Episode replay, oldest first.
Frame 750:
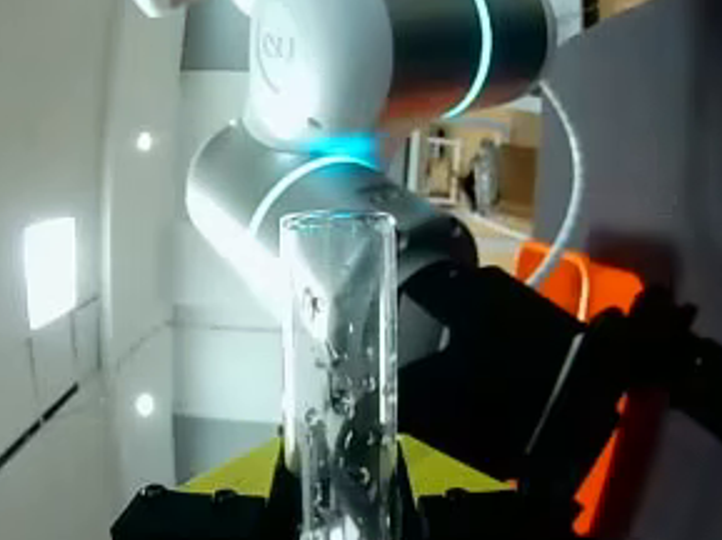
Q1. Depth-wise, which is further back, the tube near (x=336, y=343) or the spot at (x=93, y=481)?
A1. That would be the spot at (x=93, y=481).

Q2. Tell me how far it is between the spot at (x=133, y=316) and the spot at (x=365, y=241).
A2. The distance is about 4.50 m.

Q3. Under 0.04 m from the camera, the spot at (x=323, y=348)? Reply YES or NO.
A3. NO.

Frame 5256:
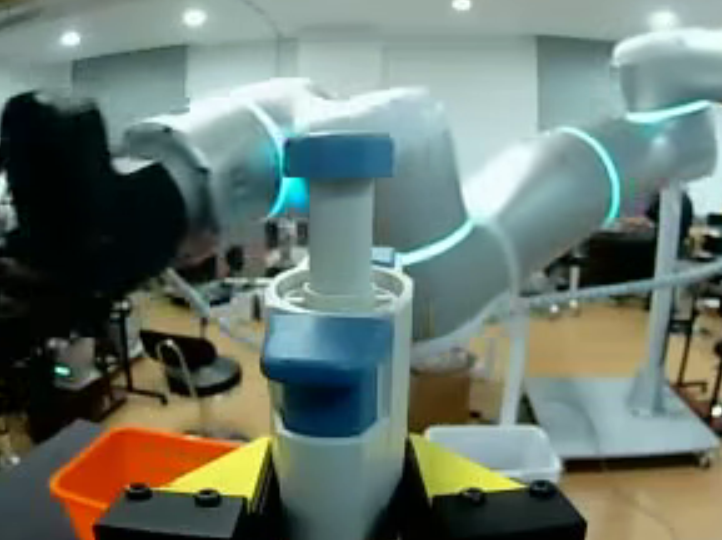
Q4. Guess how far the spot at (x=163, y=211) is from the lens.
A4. Maybe 0.27 m.

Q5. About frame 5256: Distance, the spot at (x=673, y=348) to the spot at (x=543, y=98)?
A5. About 2.86 m, straight-line.

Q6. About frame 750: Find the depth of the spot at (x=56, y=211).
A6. 2.88 m, roughly.

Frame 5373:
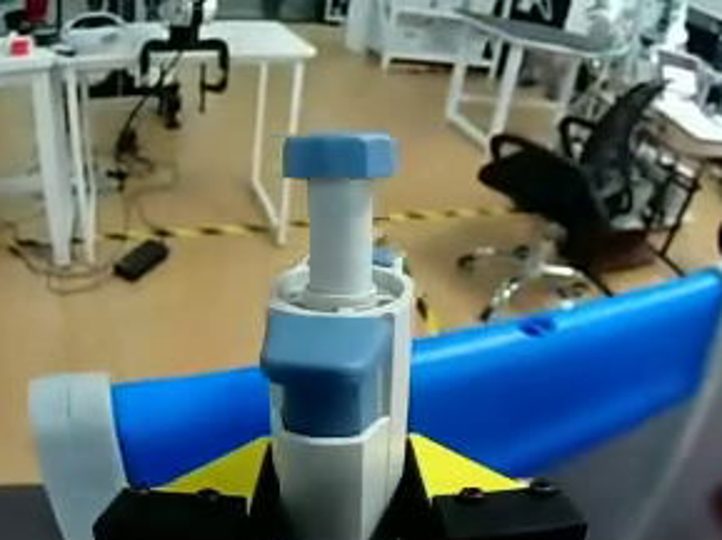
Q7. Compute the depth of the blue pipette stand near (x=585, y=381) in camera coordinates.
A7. Maybe 0.18 m.

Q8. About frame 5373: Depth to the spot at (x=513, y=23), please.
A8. 2.98 m or so.

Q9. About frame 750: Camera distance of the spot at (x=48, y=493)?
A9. 2.69 m from the camera.

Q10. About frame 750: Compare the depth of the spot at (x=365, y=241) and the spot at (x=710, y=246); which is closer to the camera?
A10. The spot at (x=365, y=241) is nearer.

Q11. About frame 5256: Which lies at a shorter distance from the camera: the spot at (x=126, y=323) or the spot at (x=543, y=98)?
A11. That's the spot at (x=126, y=323).

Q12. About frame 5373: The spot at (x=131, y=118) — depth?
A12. Estimated at 2.51 m.

